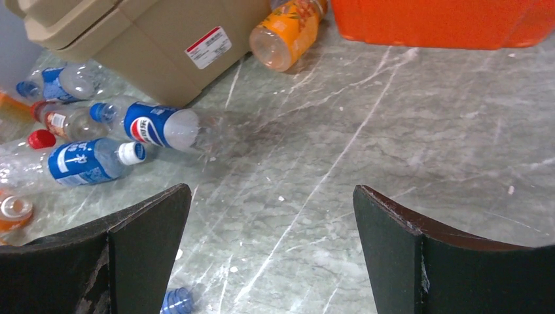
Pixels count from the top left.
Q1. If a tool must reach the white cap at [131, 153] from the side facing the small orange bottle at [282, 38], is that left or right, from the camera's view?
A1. Right.

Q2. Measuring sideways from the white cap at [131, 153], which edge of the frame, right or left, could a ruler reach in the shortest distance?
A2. Left.

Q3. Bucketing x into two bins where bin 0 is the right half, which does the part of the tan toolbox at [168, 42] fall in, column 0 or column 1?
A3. Column 1.

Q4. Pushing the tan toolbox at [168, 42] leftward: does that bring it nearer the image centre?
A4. No.

